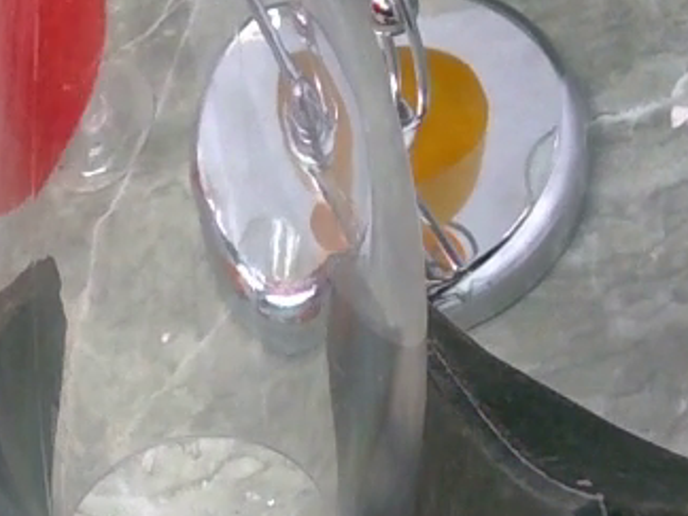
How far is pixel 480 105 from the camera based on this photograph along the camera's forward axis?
33.9 cm

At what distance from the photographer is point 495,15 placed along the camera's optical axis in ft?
1.178

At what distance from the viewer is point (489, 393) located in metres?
0.097

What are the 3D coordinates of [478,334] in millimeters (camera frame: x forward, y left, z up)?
(315, -43, -25)

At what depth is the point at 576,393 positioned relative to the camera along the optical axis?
300 mm

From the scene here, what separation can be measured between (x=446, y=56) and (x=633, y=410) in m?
0.144

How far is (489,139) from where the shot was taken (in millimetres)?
331

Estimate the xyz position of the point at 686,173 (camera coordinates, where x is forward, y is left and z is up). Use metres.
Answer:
(0.321, -0.113, 0.029)

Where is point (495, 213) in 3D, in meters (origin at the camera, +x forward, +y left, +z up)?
(0.313, -0.049, 0.015)

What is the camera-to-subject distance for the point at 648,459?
0.082 meters

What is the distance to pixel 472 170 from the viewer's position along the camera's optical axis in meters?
0.325

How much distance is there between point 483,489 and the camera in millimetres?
81

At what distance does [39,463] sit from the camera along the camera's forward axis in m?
0.095

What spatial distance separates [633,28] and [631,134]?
1.81 inches
